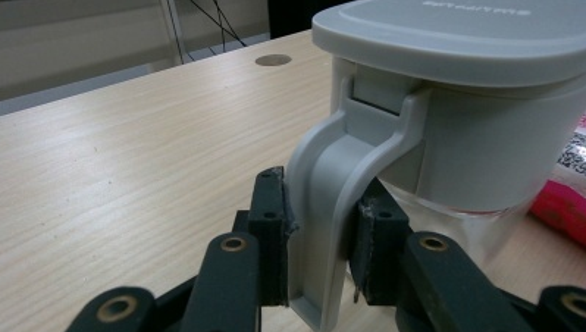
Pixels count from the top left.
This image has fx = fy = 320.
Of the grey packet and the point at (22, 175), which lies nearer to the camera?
I can't spot any grey packet.
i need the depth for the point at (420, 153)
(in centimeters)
7.8 centimetres
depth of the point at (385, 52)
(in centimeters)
6.5 centimetres
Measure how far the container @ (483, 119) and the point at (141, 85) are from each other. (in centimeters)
39.0 centimetres
